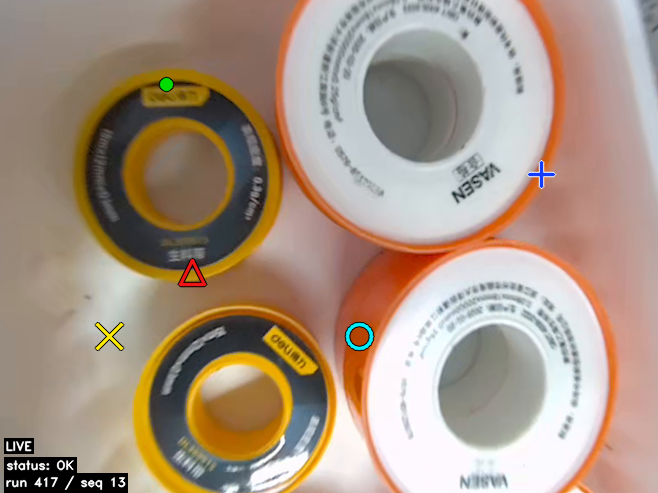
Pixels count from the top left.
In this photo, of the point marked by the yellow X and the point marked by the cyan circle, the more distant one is the point marked by the yellow X.
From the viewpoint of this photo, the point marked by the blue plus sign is 13.1 centimetres away.
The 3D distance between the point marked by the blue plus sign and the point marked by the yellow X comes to 12.4 centimetres.
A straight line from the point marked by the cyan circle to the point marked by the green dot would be 7.7 centimetres long.
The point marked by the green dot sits 15.4 centimetres from the camera.
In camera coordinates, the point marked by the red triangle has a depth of 15.5 centimetres.
